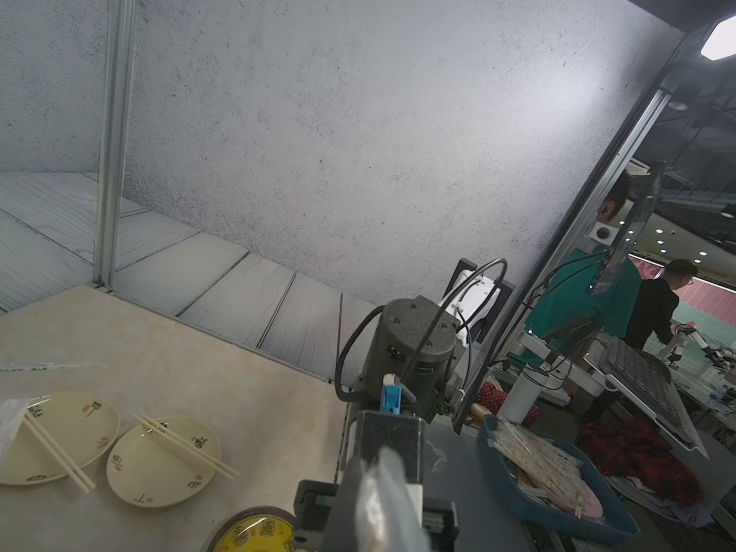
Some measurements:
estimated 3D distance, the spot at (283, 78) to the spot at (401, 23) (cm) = 24.9
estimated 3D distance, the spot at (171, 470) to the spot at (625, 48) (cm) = 104.8
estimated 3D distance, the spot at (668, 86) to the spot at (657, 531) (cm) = 114.2
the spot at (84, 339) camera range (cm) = 59.6
